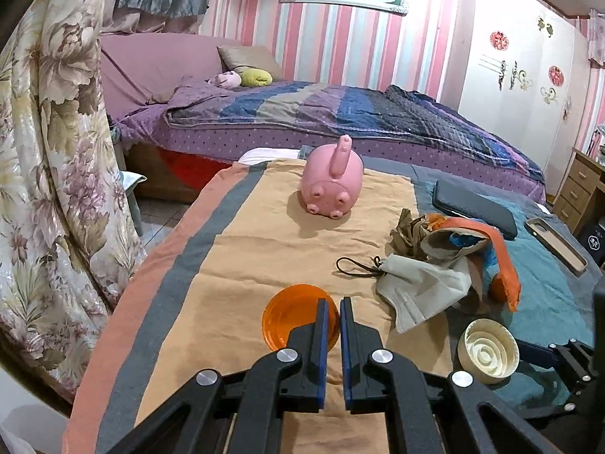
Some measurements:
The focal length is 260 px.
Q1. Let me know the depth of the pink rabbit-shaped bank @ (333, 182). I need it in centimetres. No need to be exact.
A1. Estimated at 28 centimetres.

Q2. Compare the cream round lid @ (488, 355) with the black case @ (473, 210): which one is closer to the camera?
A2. Should be the cream round lid.

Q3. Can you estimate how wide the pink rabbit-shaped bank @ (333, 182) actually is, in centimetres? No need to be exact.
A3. roughly 7 centimetres

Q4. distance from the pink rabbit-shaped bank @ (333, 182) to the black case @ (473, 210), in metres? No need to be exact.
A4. Roughly 0.22 metres in a straight line.

